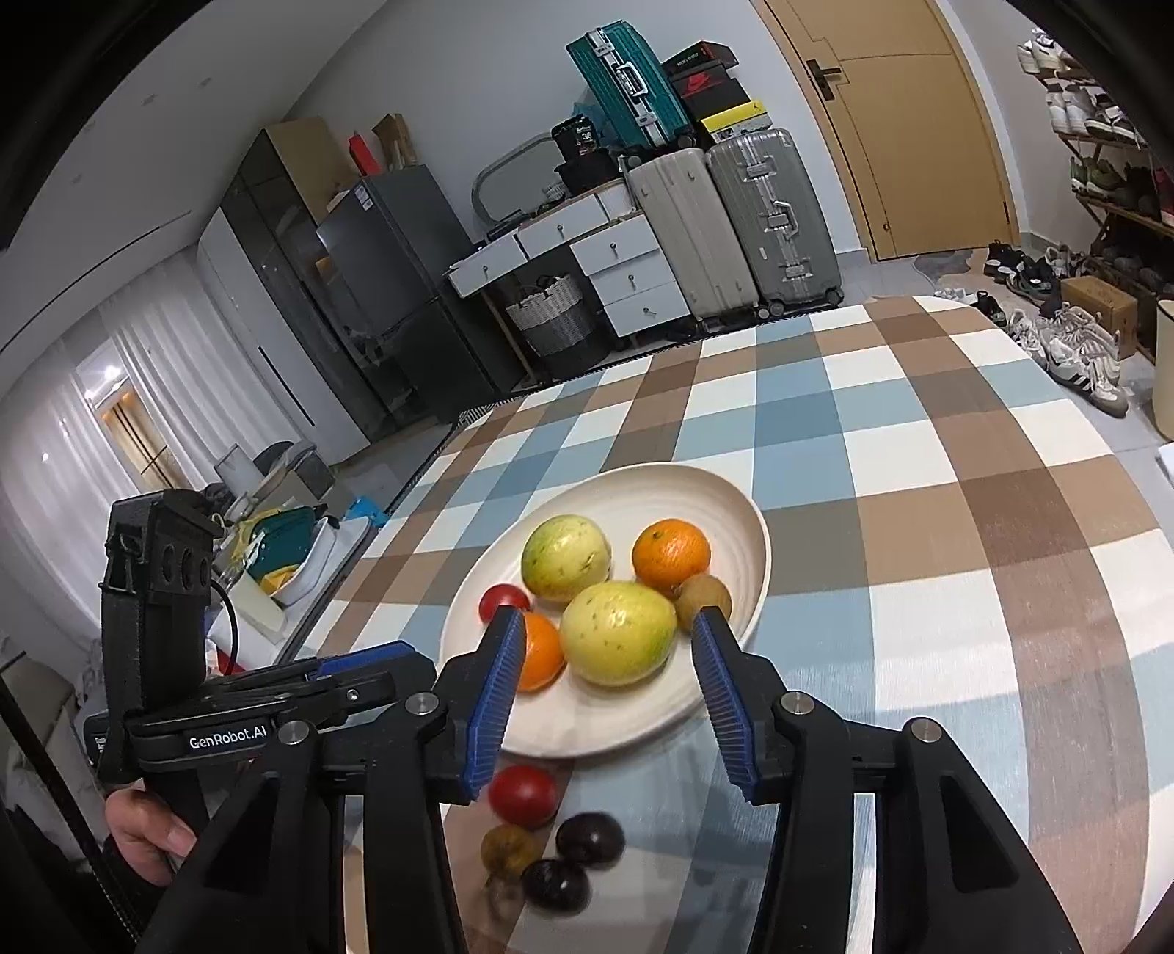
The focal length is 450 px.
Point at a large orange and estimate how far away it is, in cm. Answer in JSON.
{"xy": [670, 551], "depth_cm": 23.9}
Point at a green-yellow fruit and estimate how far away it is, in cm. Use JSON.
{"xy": [617, 630], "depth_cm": 19.8}
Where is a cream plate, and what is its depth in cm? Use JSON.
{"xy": [569, 720], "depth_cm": 22.2}
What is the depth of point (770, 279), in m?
1.67
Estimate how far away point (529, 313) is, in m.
2.12
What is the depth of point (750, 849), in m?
0.14
